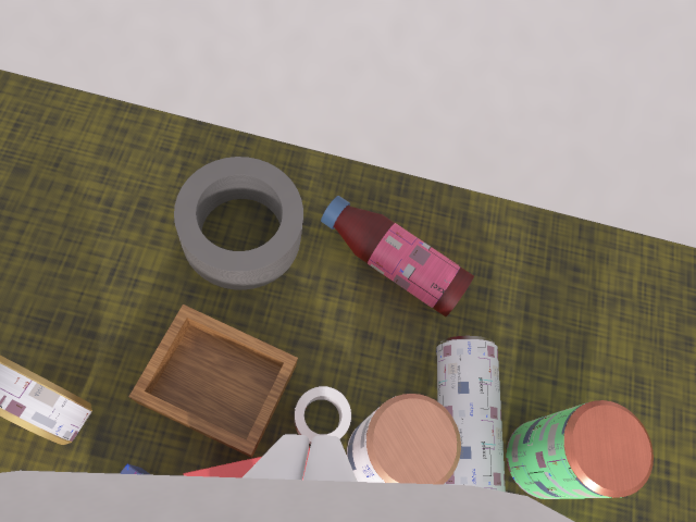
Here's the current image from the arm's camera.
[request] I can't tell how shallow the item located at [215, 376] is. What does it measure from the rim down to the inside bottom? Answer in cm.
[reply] 2.4 cm
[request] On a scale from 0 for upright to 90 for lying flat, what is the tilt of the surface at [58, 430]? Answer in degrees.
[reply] 28°
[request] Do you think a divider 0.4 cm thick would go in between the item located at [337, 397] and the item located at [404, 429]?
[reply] yep
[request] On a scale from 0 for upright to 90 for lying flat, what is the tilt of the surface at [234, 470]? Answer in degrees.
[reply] 90°
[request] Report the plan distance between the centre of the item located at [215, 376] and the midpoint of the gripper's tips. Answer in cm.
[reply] 10.2 cm
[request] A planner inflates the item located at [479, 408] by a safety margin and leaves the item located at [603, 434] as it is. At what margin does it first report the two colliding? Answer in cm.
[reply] 1.2 cm
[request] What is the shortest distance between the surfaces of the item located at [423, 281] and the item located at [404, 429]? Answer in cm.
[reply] 10.0 cm
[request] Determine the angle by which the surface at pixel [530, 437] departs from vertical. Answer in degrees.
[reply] 0°
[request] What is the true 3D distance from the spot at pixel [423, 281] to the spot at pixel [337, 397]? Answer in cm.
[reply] 12.7 cm
